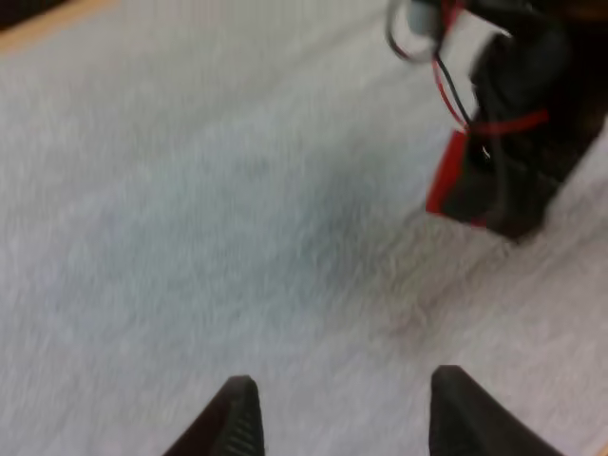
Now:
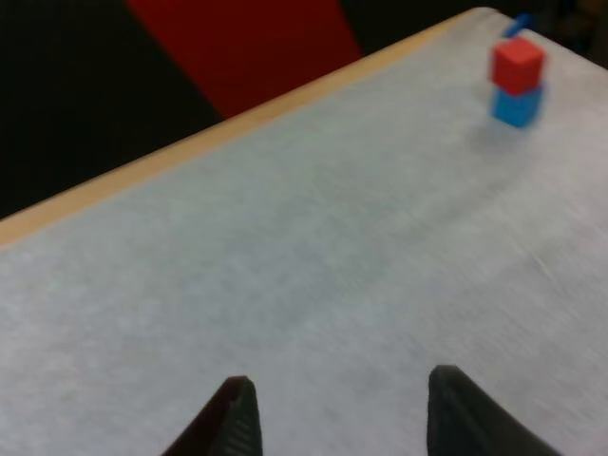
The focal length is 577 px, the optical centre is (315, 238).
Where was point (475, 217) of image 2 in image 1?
[355, 46]
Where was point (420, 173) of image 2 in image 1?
[309, 14]
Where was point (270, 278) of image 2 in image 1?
[174, 104]
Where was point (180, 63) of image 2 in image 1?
out of view
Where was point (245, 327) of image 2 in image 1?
[154, 141]
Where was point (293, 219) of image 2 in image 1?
[194, 57]
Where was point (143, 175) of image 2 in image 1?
[54, 29]
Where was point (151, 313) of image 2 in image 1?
[69, 137]
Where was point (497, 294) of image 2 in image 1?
[369, 103]
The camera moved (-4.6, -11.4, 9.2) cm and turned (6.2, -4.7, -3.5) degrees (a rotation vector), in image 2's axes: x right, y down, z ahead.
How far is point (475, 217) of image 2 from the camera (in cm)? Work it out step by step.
Match in image 1: (355, 46)
Lens distortion: small
Without the rotation = (355, 46) rotated by (-6.2, 4.7, 3.5) degrees = (411, 116)
Parallax in y = 116 - 217 = -101 px
Pixels from centre = 116 - 238 = -122 px
Depth = (focal length * move down - pixels from centre * move ahead) / parallax = (577 * (-11.4) - (-122) * 9.2) / (-101) = (-6577.8 - (-1122.4)) / (-101) = -5455.4 / (-101) = 54.0 cm
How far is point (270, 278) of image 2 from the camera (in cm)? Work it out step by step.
Match in image 1: (174, 104)
Lens distortion: small
Without the rotation = (174, 104) rotated by (-6.2, 4.7, 3.5) degrees = (232, 163)
Parallax in y = 163 - 278 = -115 px
Pixels from centre = 163 - 238 = -75 px
Depth = (focal length * move down - pixels from centre * move ahead) / parallax = (577 * (-11.4) - (-75) * 9.2) / (-115) = (-6577.8 - (-690)) / (-115) = -5887.8 / (-115) = 51.2 cm
